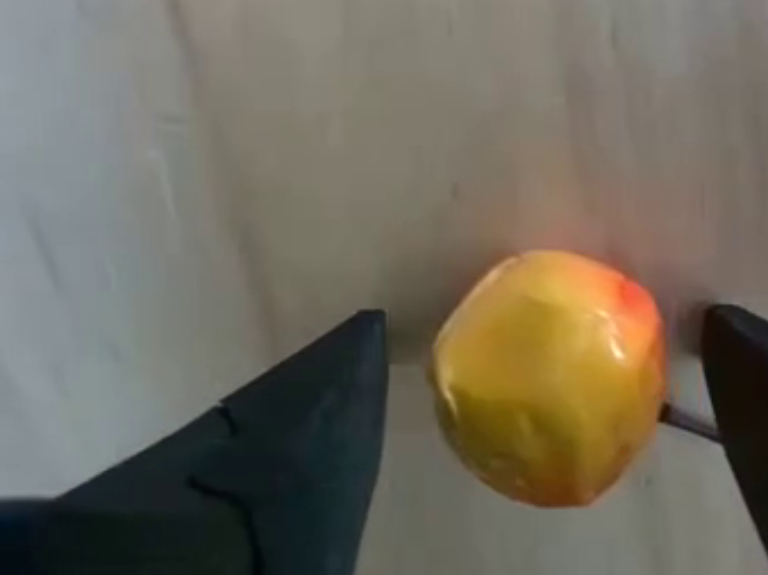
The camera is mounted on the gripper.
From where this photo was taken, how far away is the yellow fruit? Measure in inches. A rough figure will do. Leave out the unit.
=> 3
